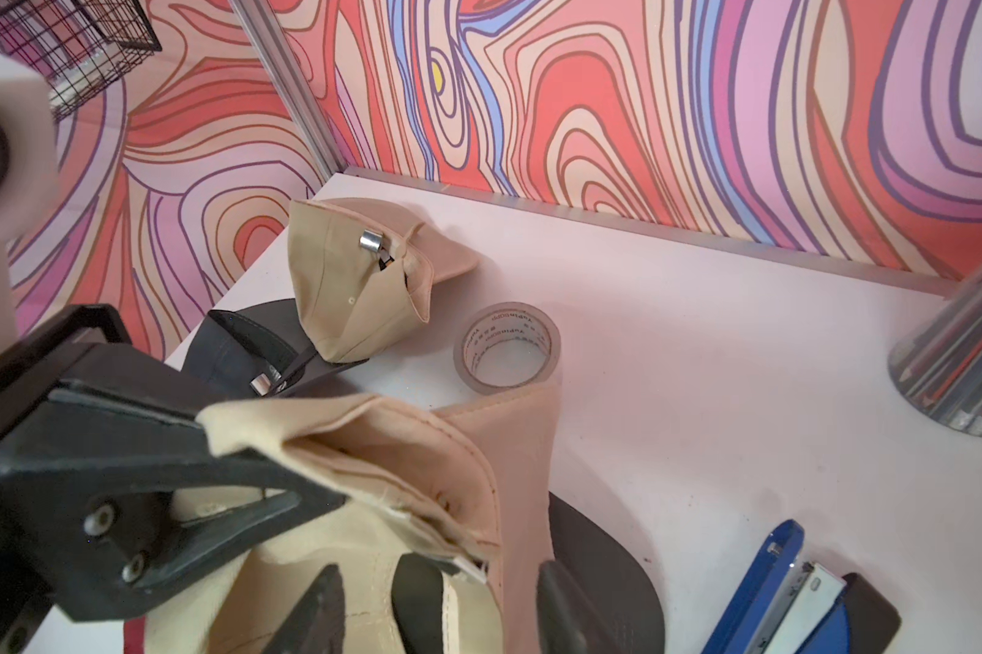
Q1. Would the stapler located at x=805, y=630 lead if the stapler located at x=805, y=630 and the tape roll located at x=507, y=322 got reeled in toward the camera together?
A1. Yes.

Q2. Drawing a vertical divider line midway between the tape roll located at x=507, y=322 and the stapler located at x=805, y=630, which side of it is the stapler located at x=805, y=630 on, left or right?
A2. Right.

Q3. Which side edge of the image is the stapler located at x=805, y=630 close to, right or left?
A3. Right.

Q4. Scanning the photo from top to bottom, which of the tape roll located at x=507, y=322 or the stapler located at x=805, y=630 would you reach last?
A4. The stapler.

